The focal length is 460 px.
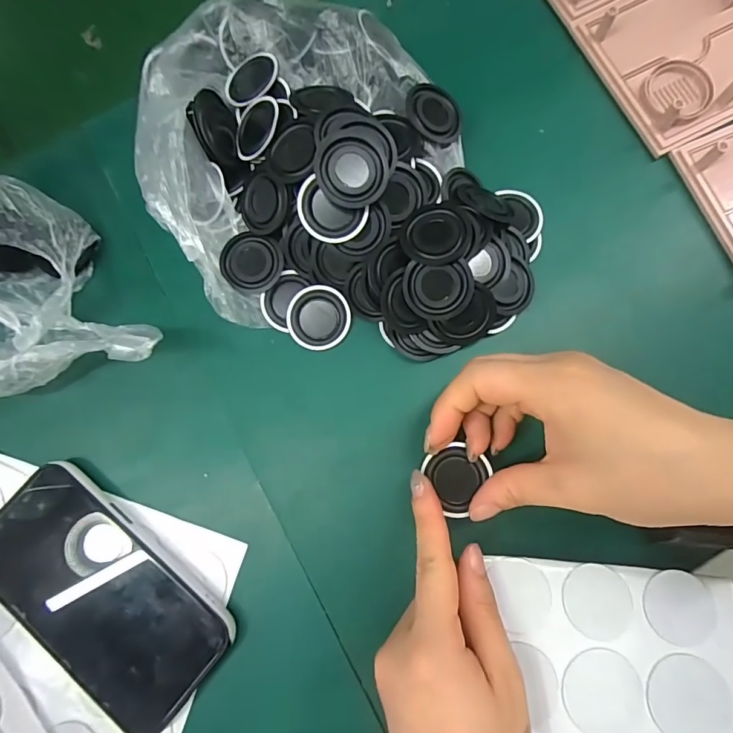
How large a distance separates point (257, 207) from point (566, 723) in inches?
12.65

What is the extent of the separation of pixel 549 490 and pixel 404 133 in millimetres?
213

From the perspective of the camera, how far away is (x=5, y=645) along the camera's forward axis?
0.258 m

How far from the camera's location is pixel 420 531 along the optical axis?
0.228 m

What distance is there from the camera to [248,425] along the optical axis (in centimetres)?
27.5

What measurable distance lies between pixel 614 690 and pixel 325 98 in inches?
14.01

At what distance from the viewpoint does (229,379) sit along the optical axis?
0.281 meters

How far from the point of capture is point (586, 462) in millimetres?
191

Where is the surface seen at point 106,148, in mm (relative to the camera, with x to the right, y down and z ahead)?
(-185, -155, 326)

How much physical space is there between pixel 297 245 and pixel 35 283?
0.171 m

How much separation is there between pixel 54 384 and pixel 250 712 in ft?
0.725

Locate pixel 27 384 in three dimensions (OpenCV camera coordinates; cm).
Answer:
(-19.3, 1.0, 26.1)

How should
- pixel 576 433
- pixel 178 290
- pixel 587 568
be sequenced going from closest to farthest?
1. pixel 576 433
2. pixel 587 568
3. pixel 178 290

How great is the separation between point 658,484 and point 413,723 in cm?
14.3

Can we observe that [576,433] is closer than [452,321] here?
Yes

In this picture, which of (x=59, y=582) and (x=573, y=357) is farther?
(x=59, y=582)

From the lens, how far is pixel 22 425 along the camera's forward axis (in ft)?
0.918

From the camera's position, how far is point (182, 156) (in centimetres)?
26.6

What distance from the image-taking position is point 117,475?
0.913ft

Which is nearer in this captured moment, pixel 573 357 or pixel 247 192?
pixel 573 357

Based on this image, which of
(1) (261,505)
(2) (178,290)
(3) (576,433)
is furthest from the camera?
(2) (178,290)

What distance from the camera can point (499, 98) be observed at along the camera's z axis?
0.315 m

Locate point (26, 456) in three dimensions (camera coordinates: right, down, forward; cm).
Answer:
(-20.7, 5.5, 27.9)
